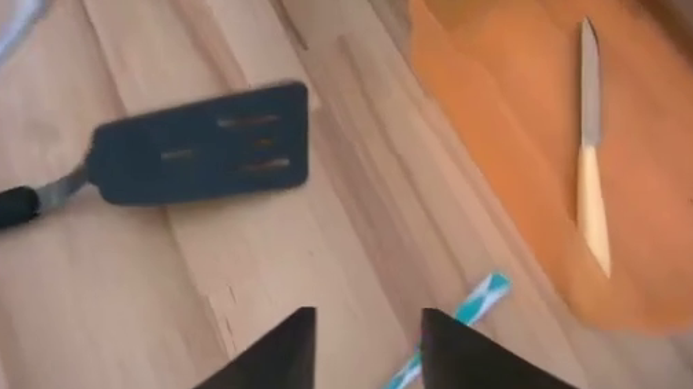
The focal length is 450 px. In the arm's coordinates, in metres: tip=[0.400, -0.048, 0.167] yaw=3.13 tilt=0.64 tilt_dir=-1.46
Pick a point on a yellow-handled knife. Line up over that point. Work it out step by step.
Yellow-handled knife: at (591, 208)
Spot straight below the gripper: (376, 358)
Offset right in the image ≈ 0.138 m
Offset up in the image ≈ 0.092 m
Image right, in the arm's axes = (cos(yaw), sin(yaw)) = (cos(3.13), sin(3.13)) = (-1.000, 0.012)
Image up, in the arm's axes = (-sin(yaw), cos(yaw)) = (-0.012, -1.000)
Move = offset right × image right + offset up × image up = 0.138 × (-1.000, 0.012) + 0.092 × (-0.012, -1.000) = (-0.139, -0.090) m
Target = tip + move = (0.400, -0.048) + (-0.139, -0.090) = (0.261, -0.138) m
Length of the move = √((-0.139)² + (-0.090)²) = 0.166 m
Lined up before the move (within 0.02 m)? 0.166 ≥ 0.02, so no
